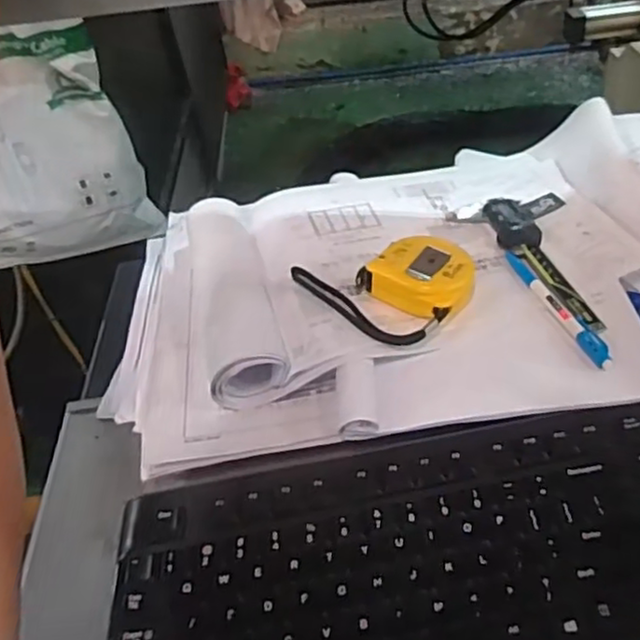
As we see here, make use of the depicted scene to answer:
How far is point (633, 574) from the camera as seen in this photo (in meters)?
0.334

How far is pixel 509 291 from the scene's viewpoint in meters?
0.484

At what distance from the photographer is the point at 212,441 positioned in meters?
0.443

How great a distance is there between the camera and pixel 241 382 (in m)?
0.474

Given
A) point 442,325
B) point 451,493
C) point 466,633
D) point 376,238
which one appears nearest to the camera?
point 466,633

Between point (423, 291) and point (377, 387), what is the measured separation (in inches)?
2.99

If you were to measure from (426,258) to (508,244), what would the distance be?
0.093 m

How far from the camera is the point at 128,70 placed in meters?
1.842

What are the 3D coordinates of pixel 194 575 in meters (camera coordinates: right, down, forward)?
(-0.063, 0.137, 0.390)

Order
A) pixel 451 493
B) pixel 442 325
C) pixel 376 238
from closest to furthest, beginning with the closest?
pixel 451 493 < pixel 442 325 < pixel 376 238

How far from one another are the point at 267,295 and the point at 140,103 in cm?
160.7

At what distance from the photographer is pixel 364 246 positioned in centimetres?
54.5

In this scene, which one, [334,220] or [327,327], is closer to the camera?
[327,327]

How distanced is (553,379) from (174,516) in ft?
0.804

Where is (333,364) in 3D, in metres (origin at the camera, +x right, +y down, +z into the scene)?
(0.013, 0.029, 0.459)

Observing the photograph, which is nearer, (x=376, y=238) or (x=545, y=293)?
(x=545, y=293)

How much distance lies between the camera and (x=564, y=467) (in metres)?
0.382

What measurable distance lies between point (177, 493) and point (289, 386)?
0.092 meters

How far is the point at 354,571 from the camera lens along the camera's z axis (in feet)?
1.214

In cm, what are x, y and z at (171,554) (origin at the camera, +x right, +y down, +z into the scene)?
(-7.8, 12.9, 40.0)

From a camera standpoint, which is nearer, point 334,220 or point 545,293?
point 545,293

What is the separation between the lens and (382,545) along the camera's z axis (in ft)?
1.232

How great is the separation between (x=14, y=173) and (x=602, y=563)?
63.2 centimetres
